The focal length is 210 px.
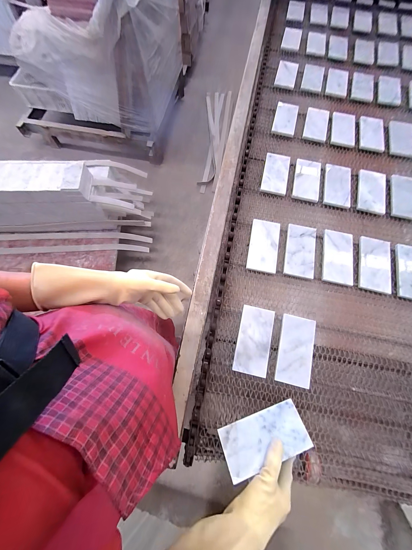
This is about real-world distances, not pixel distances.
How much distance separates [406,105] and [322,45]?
51.2 cm

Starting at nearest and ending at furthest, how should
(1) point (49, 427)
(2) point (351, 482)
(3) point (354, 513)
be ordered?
(1) point (49, 427) → (2) point (351, 482) → (3) point (354, 513)

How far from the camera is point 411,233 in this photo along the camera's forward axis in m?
0.641

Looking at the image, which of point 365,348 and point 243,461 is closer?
point 243,461

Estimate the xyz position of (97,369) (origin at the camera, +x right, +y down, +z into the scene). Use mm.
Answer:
(-121, 106, 230)

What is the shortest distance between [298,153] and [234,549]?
0.987 meters

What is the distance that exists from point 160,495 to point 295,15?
9.006 ft

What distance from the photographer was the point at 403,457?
454 millimetres

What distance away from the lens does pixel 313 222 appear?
63.9 cm

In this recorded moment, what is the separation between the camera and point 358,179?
2.283 feet

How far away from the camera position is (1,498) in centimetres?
12.2

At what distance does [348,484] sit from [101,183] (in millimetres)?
1462

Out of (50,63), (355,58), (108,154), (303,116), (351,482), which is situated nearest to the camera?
(351,482)

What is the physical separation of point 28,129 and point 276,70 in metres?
1.990

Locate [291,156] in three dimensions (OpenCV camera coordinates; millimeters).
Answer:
(308, -425, 737)

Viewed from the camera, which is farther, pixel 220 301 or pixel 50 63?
pixel 50 63

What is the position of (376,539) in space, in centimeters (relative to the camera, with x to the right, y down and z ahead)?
(96.1, 149.0, 115.9)

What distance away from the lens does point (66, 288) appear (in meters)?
0.357

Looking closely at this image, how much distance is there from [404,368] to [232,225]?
57.9 centimetres

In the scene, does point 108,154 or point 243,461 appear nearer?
point 243,461

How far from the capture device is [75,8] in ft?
3.957

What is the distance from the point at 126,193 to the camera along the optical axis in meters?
1.190

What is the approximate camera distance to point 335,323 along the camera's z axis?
1.774ft
